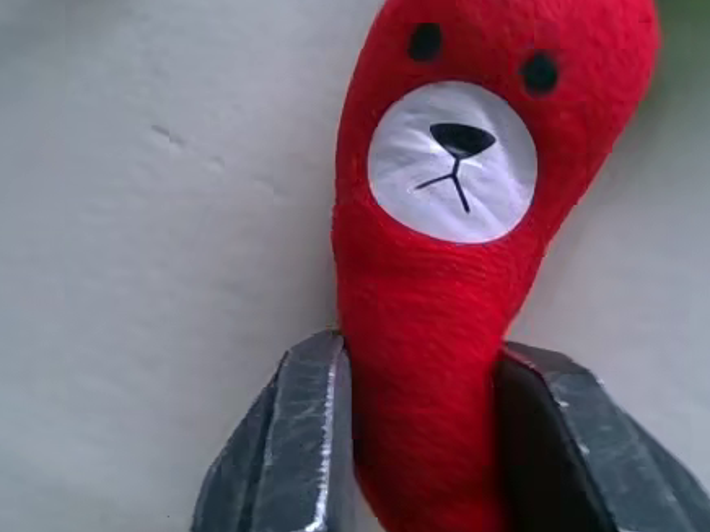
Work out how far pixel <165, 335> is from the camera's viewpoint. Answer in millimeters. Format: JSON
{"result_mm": 115}

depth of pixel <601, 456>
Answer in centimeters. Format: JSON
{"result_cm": 7}

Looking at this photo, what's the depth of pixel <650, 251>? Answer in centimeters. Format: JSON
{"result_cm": 11}

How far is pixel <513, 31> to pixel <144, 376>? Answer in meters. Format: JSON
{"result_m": 0.08}

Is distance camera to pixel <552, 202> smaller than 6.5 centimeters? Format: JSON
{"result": false}

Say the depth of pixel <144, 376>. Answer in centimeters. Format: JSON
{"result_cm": 11}

